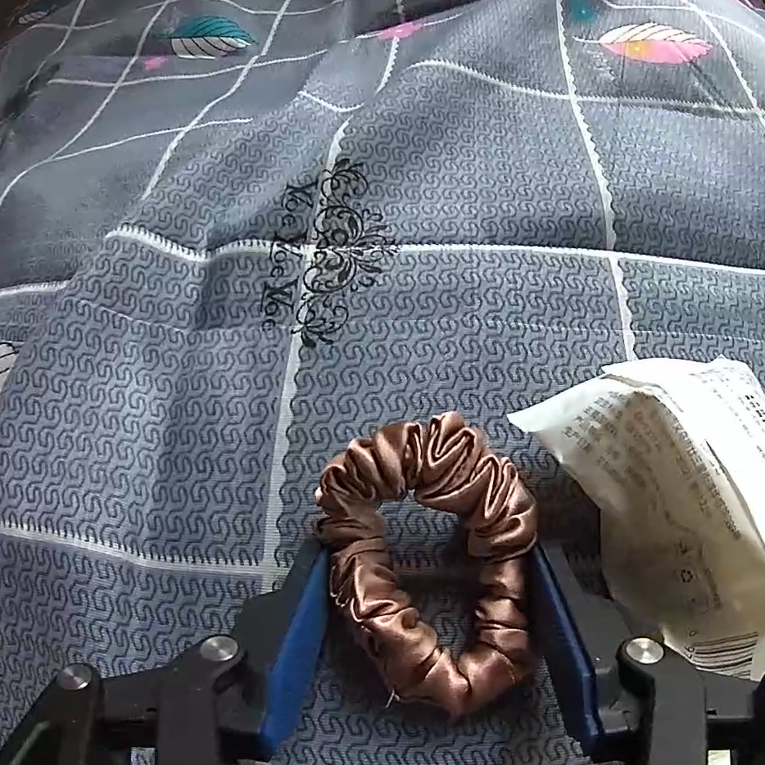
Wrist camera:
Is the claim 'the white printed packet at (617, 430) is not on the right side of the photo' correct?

no

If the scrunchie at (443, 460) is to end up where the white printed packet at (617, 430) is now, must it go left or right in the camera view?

right

